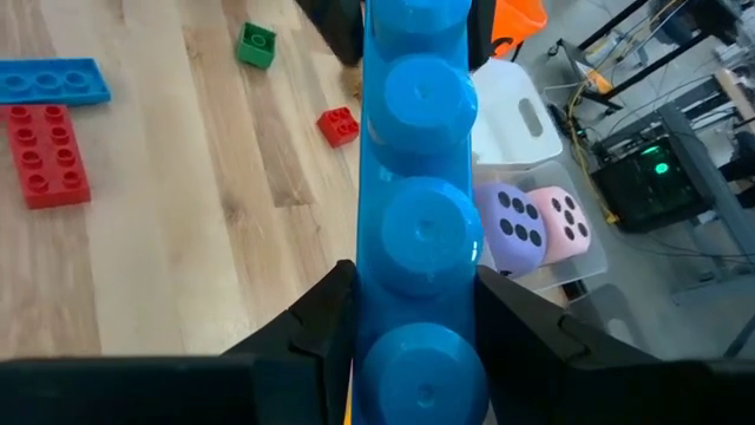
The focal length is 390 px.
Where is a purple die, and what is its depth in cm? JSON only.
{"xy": [510, 214], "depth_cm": 36.0}
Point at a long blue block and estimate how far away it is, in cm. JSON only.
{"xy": [420, 385], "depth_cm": 7.4}
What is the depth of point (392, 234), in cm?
8.3
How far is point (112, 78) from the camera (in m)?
0.299
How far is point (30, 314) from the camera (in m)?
0.219
